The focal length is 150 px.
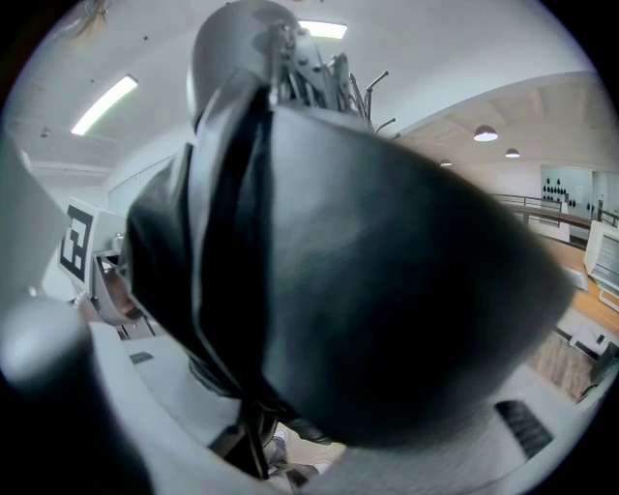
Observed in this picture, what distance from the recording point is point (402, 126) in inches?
64.26
